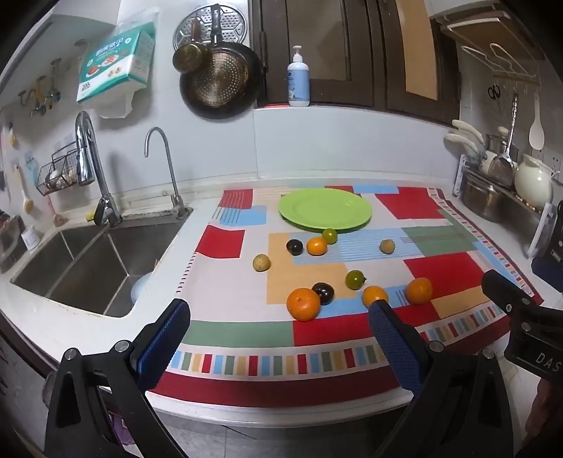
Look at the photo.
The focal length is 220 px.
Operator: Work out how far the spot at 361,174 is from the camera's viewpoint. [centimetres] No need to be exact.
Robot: 59
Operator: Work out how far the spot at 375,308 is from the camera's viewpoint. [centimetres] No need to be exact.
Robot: 10
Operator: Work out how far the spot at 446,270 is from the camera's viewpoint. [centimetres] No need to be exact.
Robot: 30
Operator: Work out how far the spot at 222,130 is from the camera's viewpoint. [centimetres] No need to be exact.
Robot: 52
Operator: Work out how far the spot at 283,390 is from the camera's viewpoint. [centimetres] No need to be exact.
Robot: 18
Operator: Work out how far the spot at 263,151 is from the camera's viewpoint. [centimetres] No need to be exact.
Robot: 56
